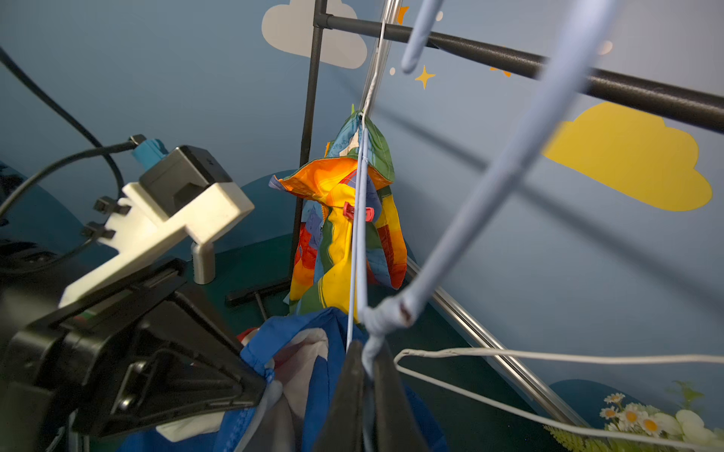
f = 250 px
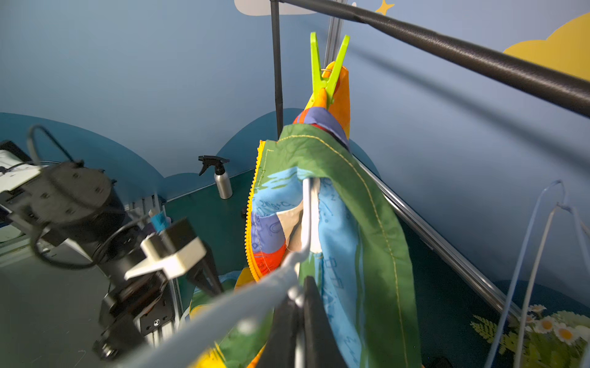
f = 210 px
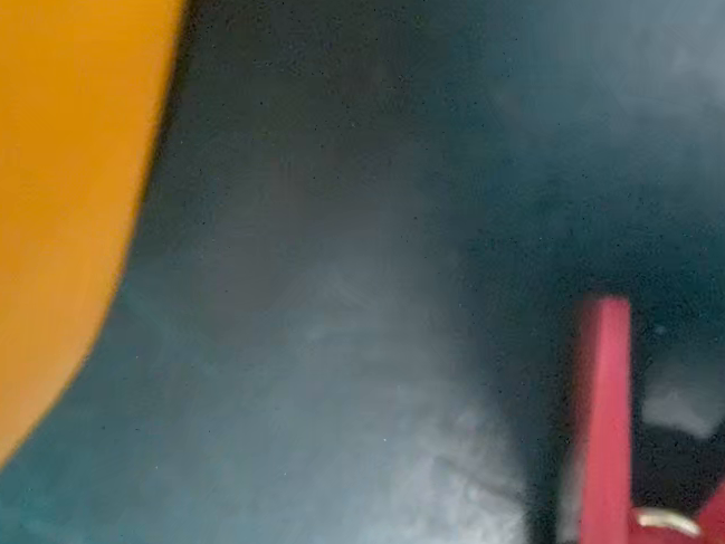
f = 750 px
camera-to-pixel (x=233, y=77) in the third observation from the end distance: 0.576 m.
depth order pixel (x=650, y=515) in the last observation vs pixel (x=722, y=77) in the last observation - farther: Pixel (x=650, y=515) in the last observation.
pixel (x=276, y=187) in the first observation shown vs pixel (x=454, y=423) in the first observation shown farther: Pixel (x=454, y=423) in the first observation shown.
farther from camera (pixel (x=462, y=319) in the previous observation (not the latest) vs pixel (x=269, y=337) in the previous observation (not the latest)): Pixel (x=462, y=319) in the previous observation (not the latest).
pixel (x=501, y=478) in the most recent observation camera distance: 0.097 m.
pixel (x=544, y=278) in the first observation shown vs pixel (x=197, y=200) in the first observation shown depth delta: 0.417 m.
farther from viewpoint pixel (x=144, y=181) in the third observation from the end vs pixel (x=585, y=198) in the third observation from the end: Pixel (x=585, y=198) in the third observation from the end.
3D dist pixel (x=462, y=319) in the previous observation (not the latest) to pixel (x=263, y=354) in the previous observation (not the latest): 0.752 m.
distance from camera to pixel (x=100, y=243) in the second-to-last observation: 0.234 m.
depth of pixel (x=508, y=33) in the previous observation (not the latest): 0.389 m.
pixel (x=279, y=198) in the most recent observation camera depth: 0.088 m.
